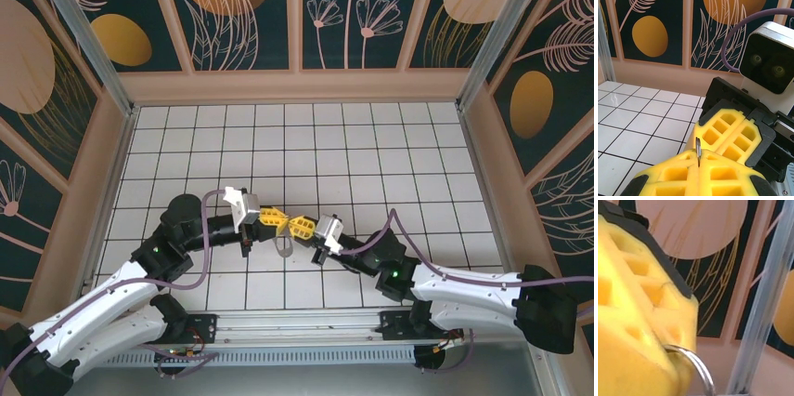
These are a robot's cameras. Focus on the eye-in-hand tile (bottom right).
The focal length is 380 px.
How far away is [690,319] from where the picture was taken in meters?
0.102

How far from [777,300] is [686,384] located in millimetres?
852

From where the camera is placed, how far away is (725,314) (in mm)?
887

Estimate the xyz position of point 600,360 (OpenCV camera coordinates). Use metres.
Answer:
(-0.020, 0.013, 0.077)

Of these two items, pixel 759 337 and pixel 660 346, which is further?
pixel 759 337

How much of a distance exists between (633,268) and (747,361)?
856mm

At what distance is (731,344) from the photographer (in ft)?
3.027

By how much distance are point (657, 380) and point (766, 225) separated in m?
0.832

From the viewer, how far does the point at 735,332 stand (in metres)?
0.919

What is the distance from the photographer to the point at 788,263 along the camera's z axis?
899mm

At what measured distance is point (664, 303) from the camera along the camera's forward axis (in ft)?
0.345

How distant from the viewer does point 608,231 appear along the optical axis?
113 mm

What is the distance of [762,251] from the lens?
89.1 centimetres

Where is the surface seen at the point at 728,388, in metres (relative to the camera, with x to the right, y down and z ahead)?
(0.081, 0.226, 0.950)

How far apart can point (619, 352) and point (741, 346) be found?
34.28 inches

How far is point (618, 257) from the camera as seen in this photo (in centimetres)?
10.4

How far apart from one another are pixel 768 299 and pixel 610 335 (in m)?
0.855

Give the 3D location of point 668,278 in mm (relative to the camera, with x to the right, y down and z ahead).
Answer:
(-8, -6, 114)

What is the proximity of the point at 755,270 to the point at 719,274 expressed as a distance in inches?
3.67
